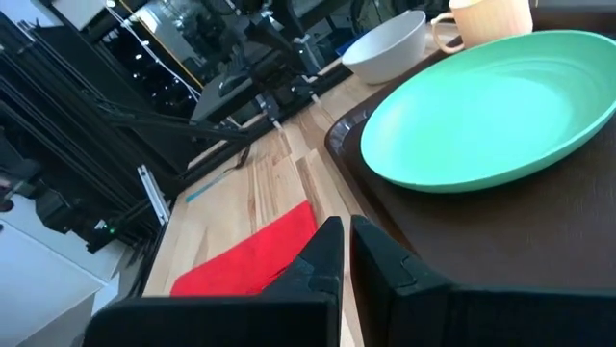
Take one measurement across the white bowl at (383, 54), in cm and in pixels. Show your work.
True size: about 14.3 cm
Opposite edges: (354, 72), (426, 27)
Apparent size = sqrt((426 - 354)^2 + (72 - 27)^2) = 85 px
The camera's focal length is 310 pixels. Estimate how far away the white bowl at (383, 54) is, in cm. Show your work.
Distance = focal length * true size / apparent size = 310 * 14.3 / 85 = 52.2 cm
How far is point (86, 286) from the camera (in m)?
2.81
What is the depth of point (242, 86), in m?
1.05
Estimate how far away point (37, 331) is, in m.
2.85
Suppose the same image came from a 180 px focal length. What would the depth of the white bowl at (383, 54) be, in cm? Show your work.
Distance = focal length * true size / apparent size = 180 * 14.3 / 85 = 30.3 cm
